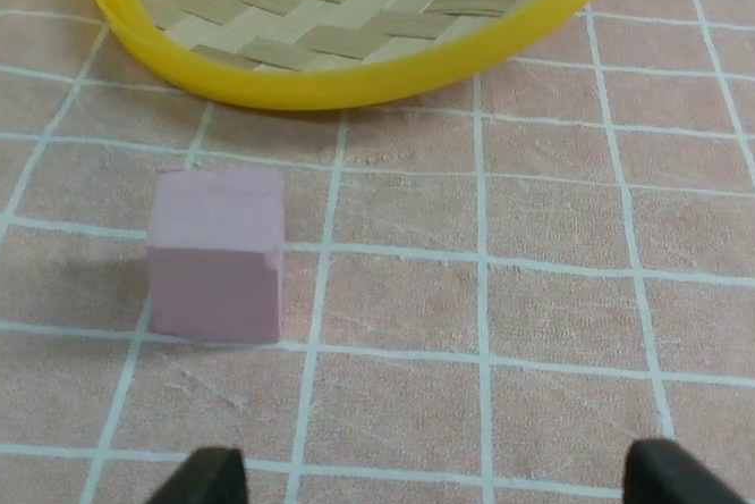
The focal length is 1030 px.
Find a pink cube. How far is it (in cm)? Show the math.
Pixel: (217, 216)
Edges: (215, 169), (215, 342)
Size in pixels = 342 - 169 = 173 px
True size ≈ 4.8 cm
Distance from the camera = focal length * true size / size in pixels = 1030 * 4.8 / 173 = 28.6 cm
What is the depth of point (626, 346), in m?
0.294
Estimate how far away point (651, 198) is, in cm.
34.3
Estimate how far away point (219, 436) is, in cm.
26.3
